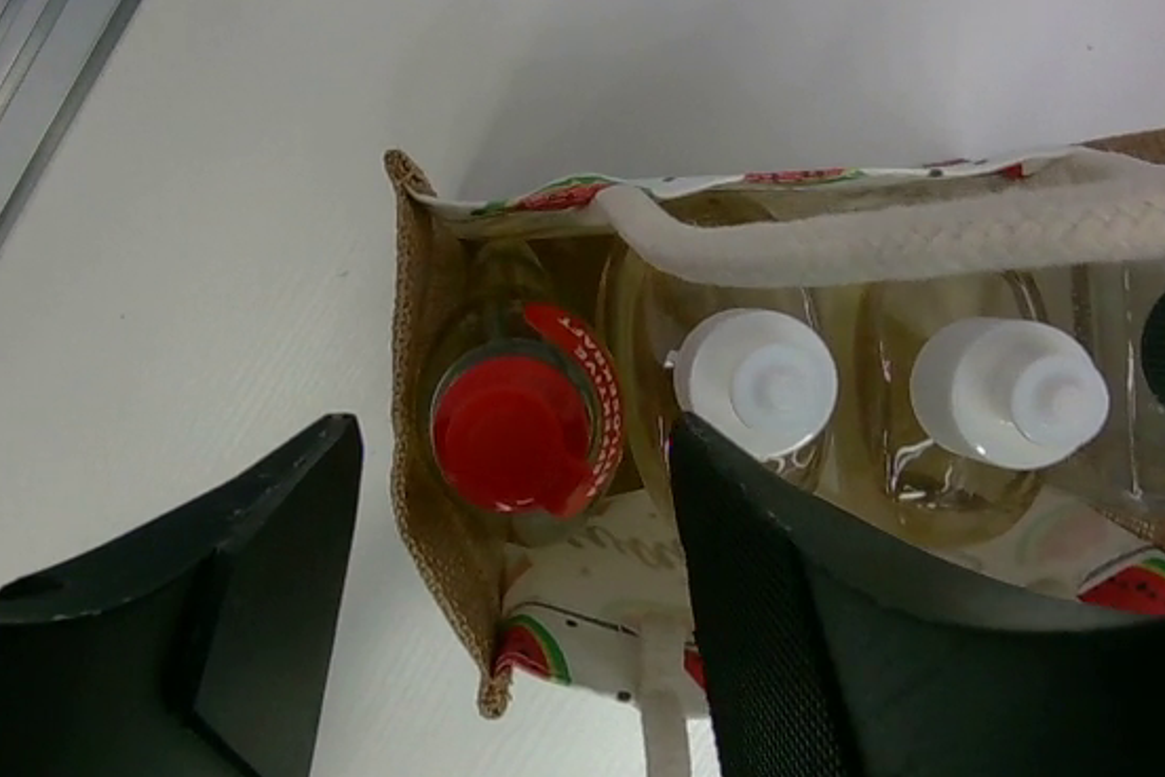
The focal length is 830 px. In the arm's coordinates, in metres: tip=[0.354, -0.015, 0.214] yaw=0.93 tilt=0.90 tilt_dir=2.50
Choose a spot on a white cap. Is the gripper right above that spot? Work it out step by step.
White cap: pixel (756, 374)
Spot straight below the gripper: (507, 434)
Error right in the picture: about 0.048 m
Error up in the picture: about 0.011 m
Picture right, in the arm's axes = (cos(yaw), sin(yaw)) = (cos(0.93), sin(0.93)) = (0.598, 0.802)
Picture up, in the arm's axes = (-sin(yaw), cos(yaw)) = (-0.802, 0.598)
Move = error right * picture right + error up * picture up = 0.048 * (0.598, 0.802) + 0.011 * (-0.802, 0.598) = (0.020, 0.045) m
New position = tip + move = (0.354, -0.015) + (0.020, 0.045) = (0.374, 0.030) m
Length of the move = sqrt(0.020^2 + 0.045^2) = 0.049 m
Lined up (within 0.02 m)? 0.049 >= 0.02, so no
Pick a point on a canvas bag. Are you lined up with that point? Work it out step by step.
Canvas bag: pixel (1066, 205)
Spot straight below the gripper: (507, 434)
Error right in the picture: about 0.067 m
Error up in the picture: about 0.032 m
Picture right, in the arm's axes = (cos(yaw), sin(yaw)) = (cos(0.93), sin(0.93)) = (0.598, 0.802)
Picture up, in the arm's axes = (-sin(yaw), cos(yaw)) = (-0.802, 0.598)
Move = error right * picture right + error up * picture up = 0.067 * (0.598, 0.802) + 0.032 * (-0.802, 0.598) = (0.014, 0.073) m
New position = tip + move = (0.354, -0.015) + (0.014, 0.073) = (0.368, 0.058) m
Length of the move = sqrt(0.014^2 + 0.073^2) = 0.074 m
Lined up (within 0.02 m)? 0.074 >= 0.02, so no
